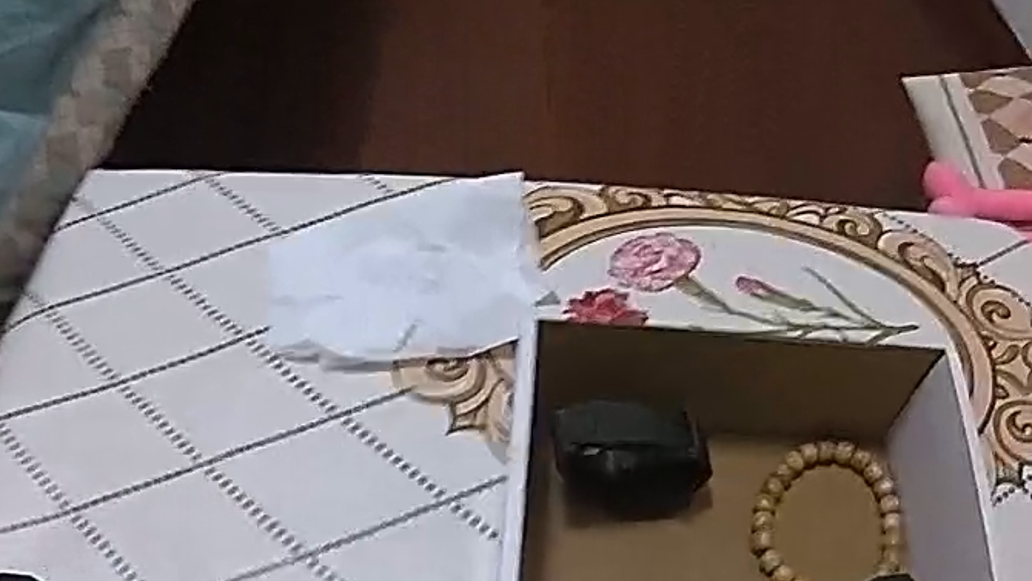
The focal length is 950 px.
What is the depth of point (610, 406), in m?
0.35
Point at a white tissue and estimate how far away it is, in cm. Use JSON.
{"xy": [428, 270], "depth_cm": 45.4}
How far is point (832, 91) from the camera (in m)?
1.27
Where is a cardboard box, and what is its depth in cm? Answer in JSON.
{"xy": [643, 577], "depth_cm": 36.4}
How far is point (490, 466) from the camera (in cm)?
39.8
